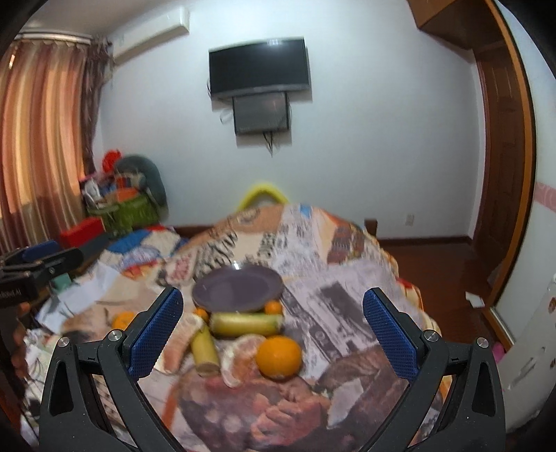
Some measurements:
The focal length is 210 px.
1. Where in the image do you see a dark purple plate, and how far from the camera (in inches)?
x=238, y=289, 17.6 inches
